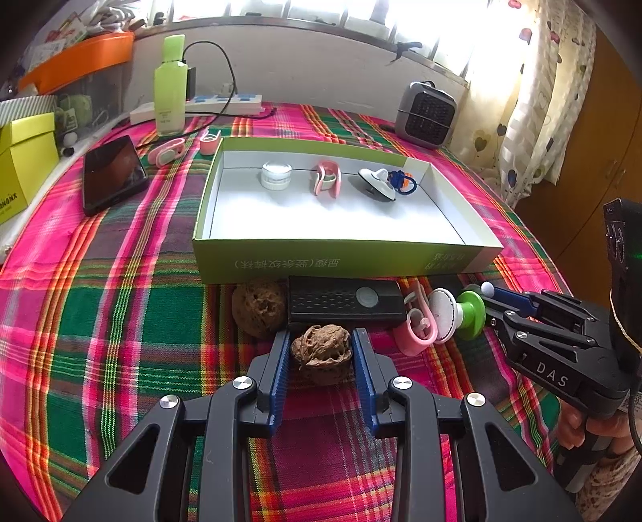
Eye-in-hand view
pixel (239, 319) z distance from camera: 5 in
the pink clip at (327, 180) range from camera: 8 in
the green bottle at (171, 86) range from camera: 8 in
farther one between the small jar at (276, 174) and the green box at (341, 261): The small jar
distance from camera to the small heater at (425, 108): 15 in
